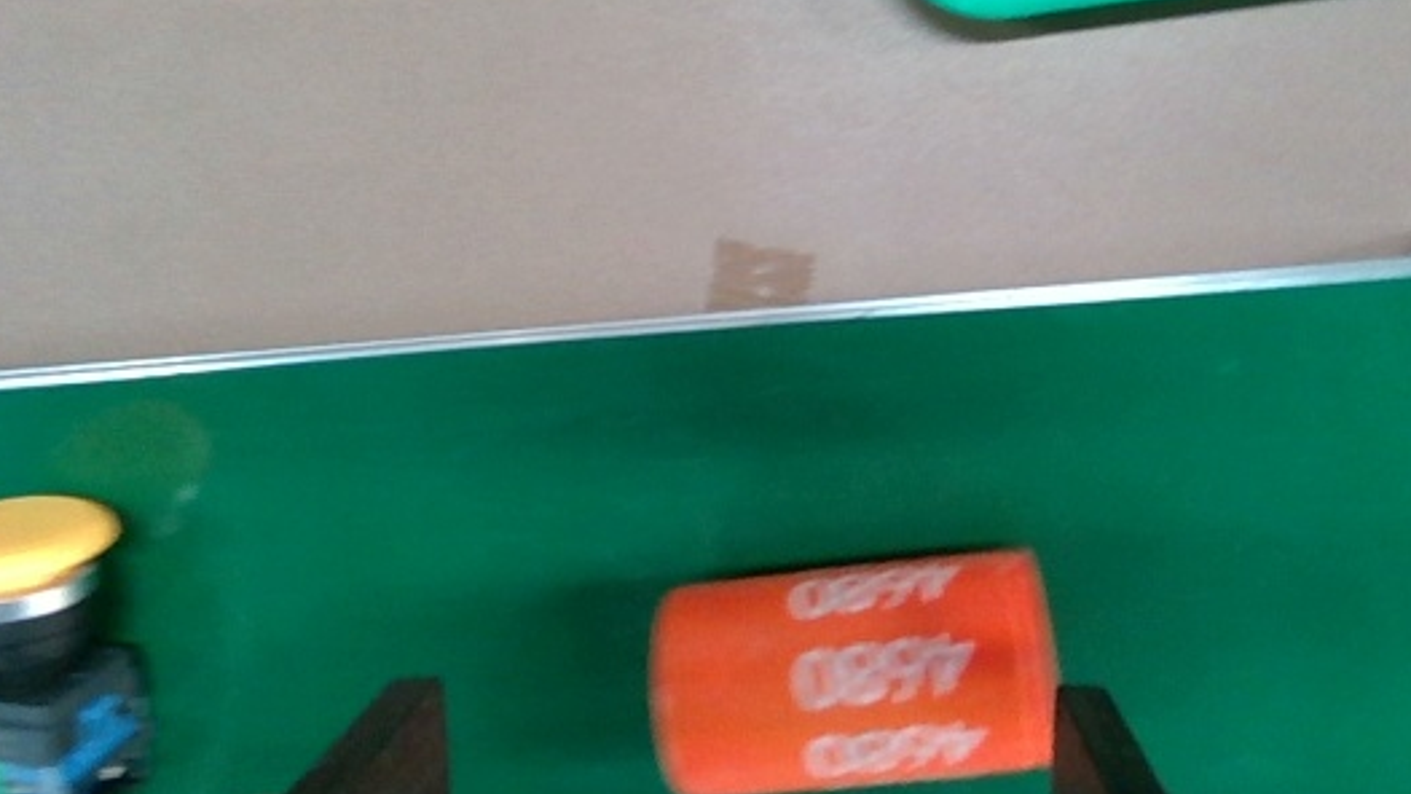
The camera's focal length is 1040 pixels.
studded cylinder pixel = Not in view
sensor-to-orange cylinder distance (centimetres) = 20.2
